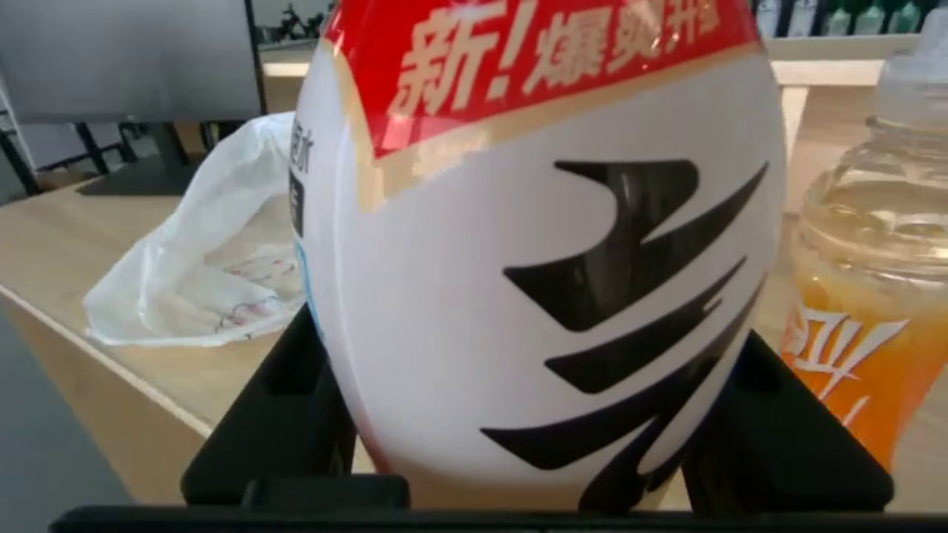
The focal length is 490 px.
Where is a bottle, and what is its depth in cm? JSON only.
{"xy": [550, 252], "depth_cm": 5.7}
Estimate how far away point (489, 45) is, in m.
0.052
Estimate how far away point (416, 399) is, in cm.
6.6
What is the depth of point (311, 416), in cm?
7.5
